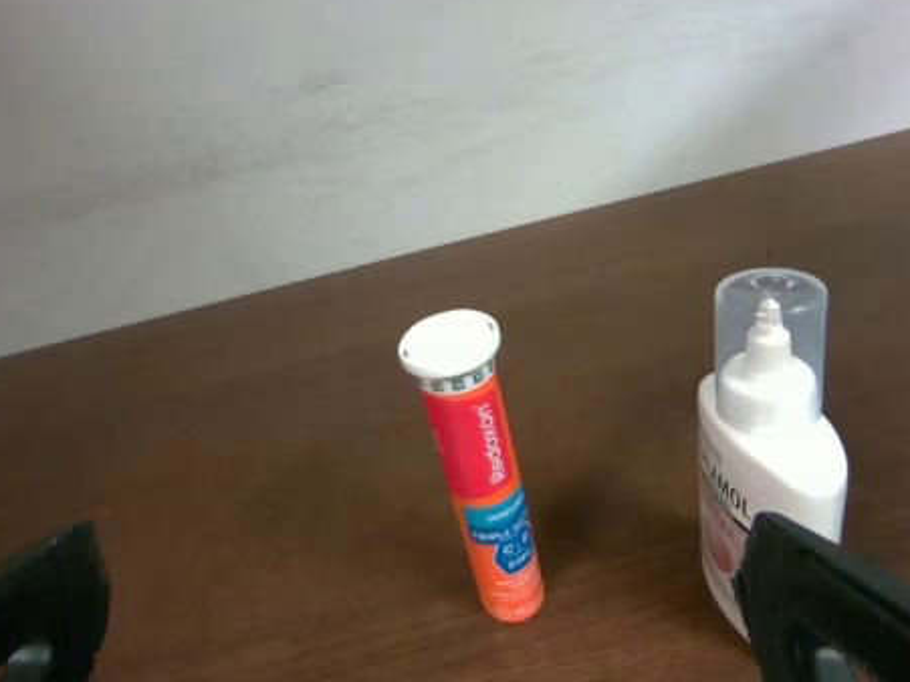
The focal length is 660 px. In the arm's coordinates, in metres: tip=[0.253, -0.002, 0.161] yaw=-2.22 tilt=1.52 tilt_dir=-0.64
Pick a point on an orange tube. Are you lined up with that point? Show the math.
Orange tube: at (471, 467)
Where the gripper would land, going straight down: below the image
Error right in the image ~ -0.003 m
Error up in the image ~ 0.110 m
Image right, in the arm's axes = (cos(yaw), sin(yaw)) = (cos(-2.22), sin(-2.22)) = (-0.605, -0.797)
Image up, in the arm's axes = (-sin(yaw), cos(yaw)) = (0.797, -0.605)
Move = error right * image right + error up * image up = -0.003 * (-0.605, -0.797) + 0.110 * (0.797, -0.605) = (0.089, -0.064) m
Target = tip + move = (0.253, -0.002) + (0.089, -0.064) = (0.342, -0.066) m
Distance to move = sqrt(0.089**2 + (-0.064)**2) = 0.110 m
Lined up (within 0.02 m)? 0.110 >= 0.02, so no
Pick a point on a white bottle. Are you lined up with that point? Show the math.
White bottle: at (769, 450)
Where the gripper would land, going straight down: below the image
Error right in the image ~ 0.090 m
Error up in the image ~ 0.088 m
Image right, in the arm's axes = (cos(yaw), sin(yaw)) = (cos(-2.22), sin(-2.22)) = (-0.605, -0.797)
Image up, in the arm's axes = (-sin(yaw), cos(yaw)) = (0.797, -0.605)
Move = error right * image right + error up * image up = 0.090 * (-0.605, -0.797) + 0.088 * (0.797, -0.605) = (0.016, -0.125) m
Target = tip + move = (0.253, -0.002) + (0.016, -0.125) = (0.269, -0.127) m
Distance to move = sqrt(0.016**2 + (-0.125)**2) = 0.126 m
Lined up (within 0.02 m)? 0.126 >= 0.02, so no
